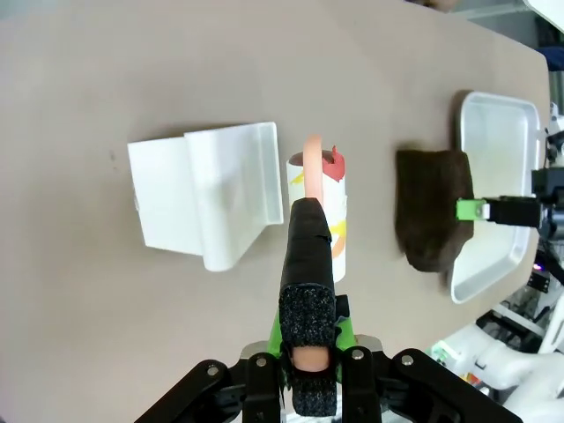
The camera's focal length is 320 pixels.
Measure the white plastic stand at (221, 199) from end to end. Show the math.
True size ≈ 14.5 cm
Opposite edges: (138, 211), (280, 191)
Size in the image = √((280 − 138)² + (211 − 191)²) = 143 px
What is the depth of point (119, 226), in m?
0.29
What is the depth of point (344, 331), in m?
0.13
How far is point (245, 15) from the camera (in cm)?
28.0
